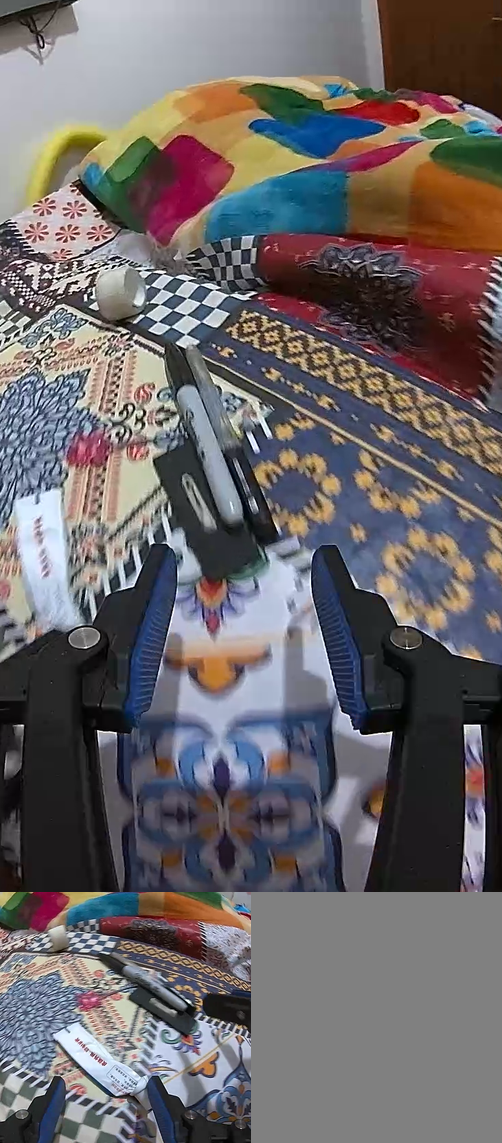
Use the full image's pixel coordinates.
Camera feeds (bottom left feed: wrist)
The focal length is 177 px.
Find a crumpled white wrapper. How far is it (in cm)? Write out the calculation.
Location: (98, 1061)
Opposite edges: (95, 1080), (113, 1057)
Size in the image = sqrt((113 - 95)**2 + (1080 - 1057)**2) = 29 px
True size ~ 2.4 cm
Distance = focal length * true size / size in the image = 177 * 2.4 / 29 = 14.6 cm
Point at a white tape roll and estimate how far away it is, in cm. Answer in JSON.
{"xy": [58, 937], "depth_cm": 21.7}
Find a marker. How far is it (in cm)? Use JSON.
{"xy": [152, 982], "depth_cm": 18.4}
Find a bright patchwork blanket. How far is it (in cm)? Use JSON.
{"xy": [106, 898], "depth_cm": 30.0}
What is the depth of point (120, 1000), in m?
0.18
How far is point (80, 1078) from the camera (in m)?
0.14
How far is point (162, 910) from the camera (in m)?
0.28
